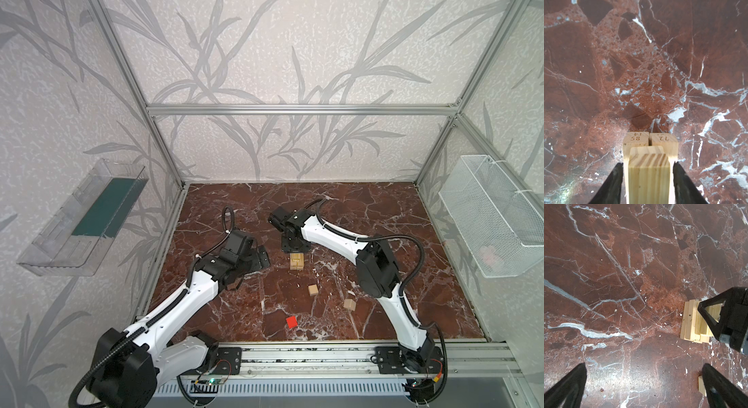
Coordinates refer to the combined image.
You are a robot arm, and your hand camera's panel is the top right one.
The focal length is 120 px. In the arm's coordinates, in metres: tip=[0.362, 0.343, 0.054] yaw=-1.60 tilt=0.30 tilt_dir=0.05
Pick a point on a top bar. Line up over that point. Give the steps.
Top bar: at (649, 178)
Going straight down, the gripper lands at: (645, 168)
Gap right in the picture ≈ 0.003 m
Gap up in the picture ≈ 0.005 m, after correcting for the viewing angle (in raw pixels, the point is below the landing spot)
Picture right, in the arm's axes = (cos(yaw), sin(yaw)) = (cos(-1.60), sin(-1.60)) = (-0.029, -1.000)
Picture up, in the arm's axes = (-sin(yaw), cos(yaw)) = (1.000, -0.029)
Move = gap right · picture right + gap up · picture up = 0.003 · (-0.029, -1.000) + 0.005 · (1.000, -0.029) = (0.005, -0.003) m
Target = tip + move = (0.362, 0.343) + (0.005, -0.003) = (0.367, 0.340) m
Distance to move = √(0.005² + (-0.003)²) = 0.006 m
Lined up before moving (within 0.02 m)? 0.006 < 0.02, so yes
